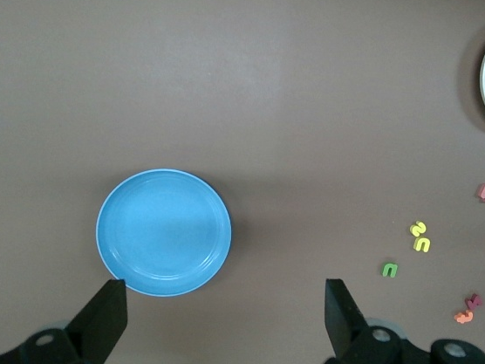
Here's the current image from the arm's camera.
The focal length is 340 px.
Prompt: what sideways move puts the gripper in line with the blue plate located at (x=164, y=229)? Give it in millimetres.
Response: left 120 mm

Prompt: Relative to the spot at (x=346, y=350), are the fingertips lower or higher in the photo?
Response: higher

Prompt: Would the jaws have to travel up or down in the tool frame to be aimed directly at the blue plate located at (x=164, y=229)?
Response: down

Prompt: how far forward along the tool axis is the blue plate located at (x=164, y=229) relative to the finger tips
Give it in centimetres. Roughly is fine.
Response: 35 cm

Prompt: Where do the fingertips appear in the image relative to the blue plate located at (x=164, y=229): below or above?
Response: below

